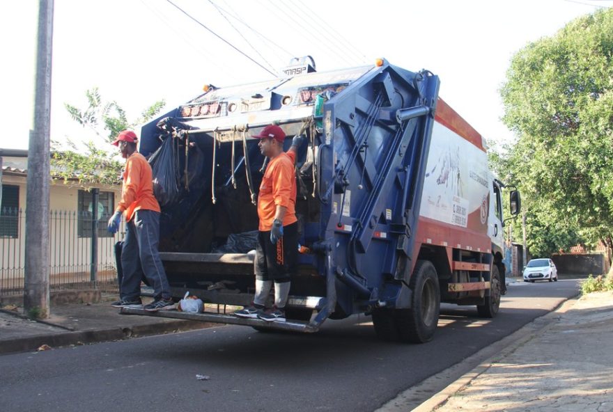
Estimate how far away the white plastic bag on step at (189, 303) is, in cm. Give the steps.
Edge pixels: (181, 299), (202, 312)
Actual size ≈ 24.7 cm
Size in the image = √((202 − 181)² + (312 − 299)²) = 25 px
Focal length ≈ 600 px
Depth = focal length × actual size / size in the image = 600 × 24.7 / 25 = 592.8 cm
